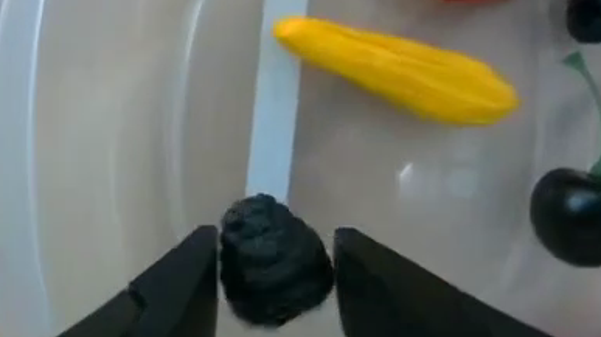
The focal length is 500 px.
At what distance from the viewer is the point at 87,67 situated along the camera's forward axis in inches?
6.12

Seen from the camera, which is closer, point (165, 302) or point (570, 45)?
point (165, 302)

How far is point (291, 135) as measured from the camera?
160 millimetres

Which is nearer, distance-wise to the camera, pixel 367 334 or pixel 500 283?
pixel 367 334

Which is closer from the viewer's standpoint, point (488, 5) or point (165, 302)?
point (165, 302)

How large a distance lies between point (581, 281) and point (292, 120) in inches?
4.11

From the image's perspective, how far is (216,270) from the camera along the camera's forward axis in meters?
0.09

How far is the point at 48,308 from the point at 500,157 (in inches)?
6.13

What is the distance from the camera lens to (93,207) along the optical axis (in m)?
0.16

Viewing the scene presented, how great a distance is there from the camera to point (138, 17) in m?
0.15

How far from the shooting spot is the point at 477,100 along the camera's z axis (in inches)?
5.67

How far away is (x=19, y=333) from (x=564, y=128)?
0.19 m

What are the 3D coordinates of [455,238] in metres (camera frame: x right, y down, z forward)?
(0.048, 0.022, 0.167)

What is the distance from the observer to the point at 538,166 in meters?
0.17

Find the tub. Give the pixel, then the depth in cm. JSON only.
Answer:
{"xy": [66, 109], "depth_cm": 15.6}

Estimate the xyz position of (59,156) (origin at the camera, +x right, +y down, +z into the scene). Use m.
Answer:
(-0.080, -0.004, 0.158)

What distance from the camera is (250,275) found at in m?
0.10

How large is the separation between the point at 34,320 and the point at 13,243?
0.03 m
